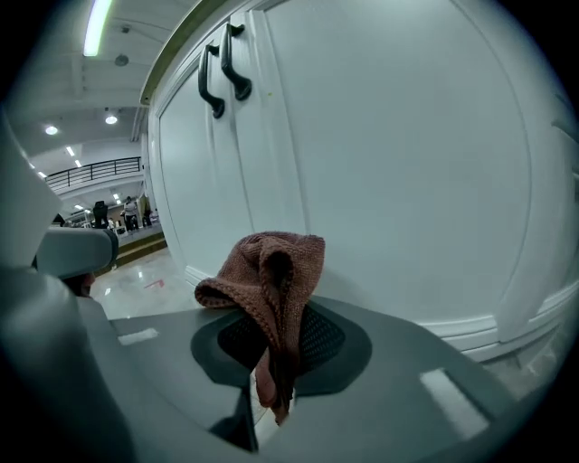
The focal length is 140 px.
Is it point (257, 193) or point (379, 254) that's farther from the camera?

point (257, 193)

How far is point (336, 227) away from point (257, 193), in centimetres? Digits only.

6.9

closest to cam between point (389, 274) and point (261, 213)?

point (389, 274)

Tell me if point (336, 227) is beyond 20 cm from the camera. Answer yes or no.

no

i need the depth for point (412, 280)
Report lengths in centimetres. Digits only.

7.3

